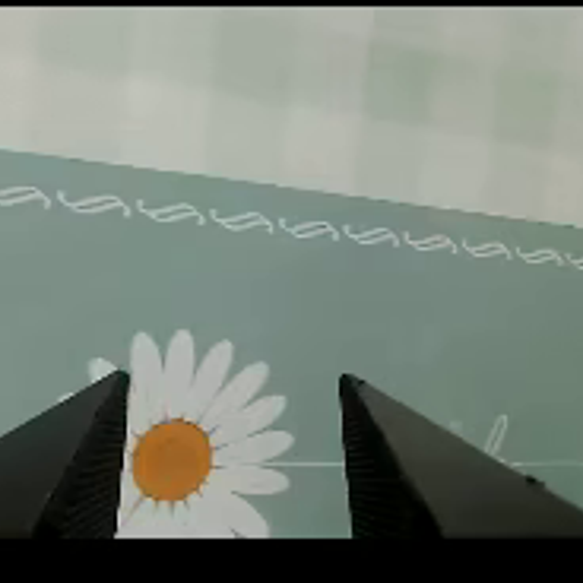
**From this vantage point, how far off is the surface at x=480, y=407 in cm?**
Approx. 41.4 cm

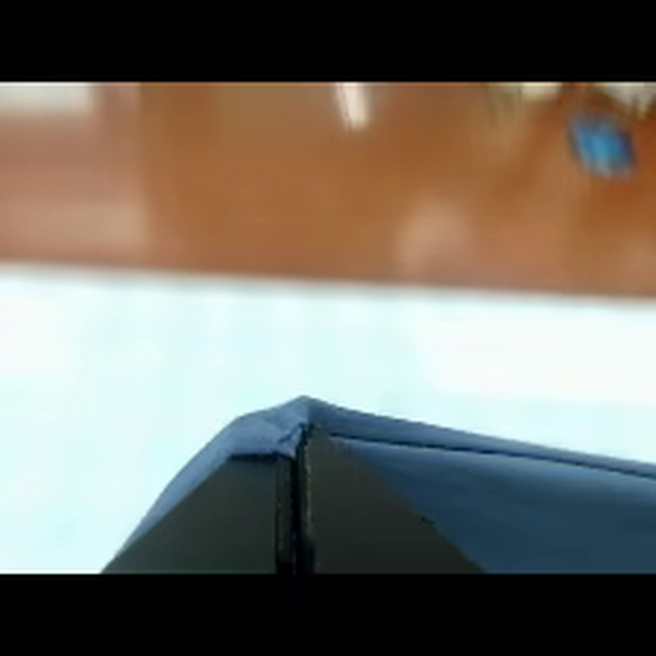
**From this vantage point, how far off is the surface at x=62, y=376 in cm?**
Approx. 72.2 cm

